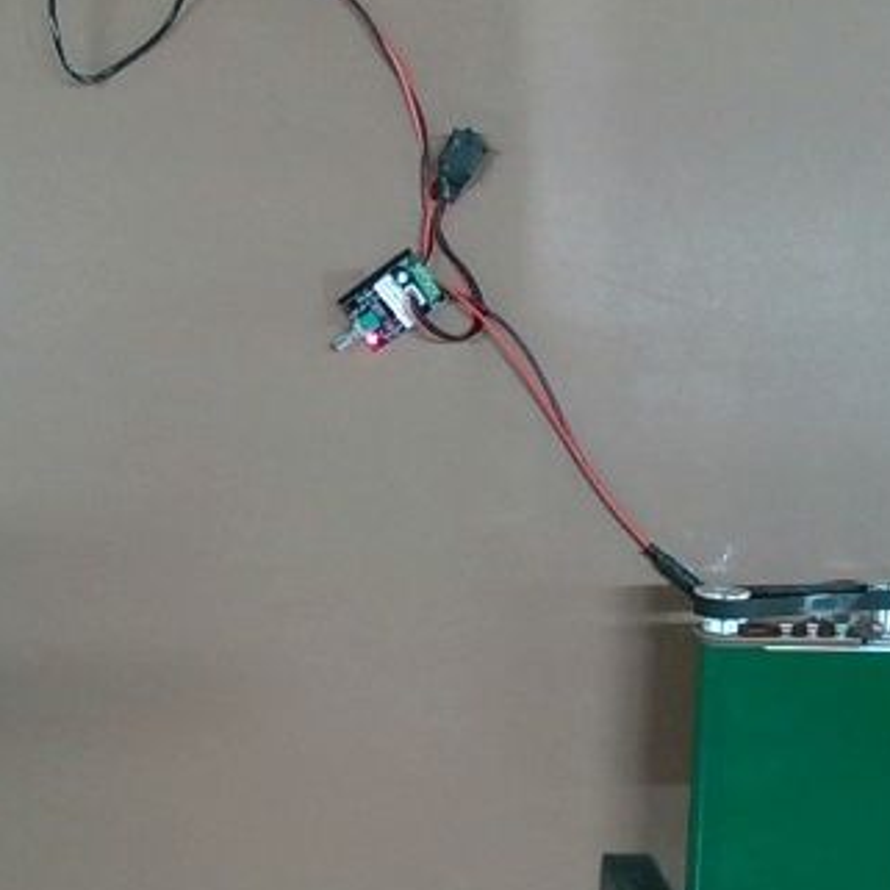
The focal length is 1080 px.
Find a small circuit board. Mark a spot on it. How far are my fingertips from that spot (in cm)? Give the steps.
Where the fingertips would meet: at (290, 884), depth ≈ 16.4 cm
Small circuit board: at (400, 292), depth ≈ 58.3 cm
Ahead = object depth - fingertip depth = 58.3 - 16.4 = 41.9 cm
Right of the fingertips ≈ 3.3 cm
Down from the fingertips ≈ -16.3 cm
Straight-line distance = √(ahead² + right² + down²) = √(41.9² + 3.3² + (-16.3)²) = 45.1 cm
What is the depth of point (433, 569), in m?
0.610
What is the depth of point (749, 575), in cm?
61.2
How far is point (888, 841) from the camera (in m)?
0.554
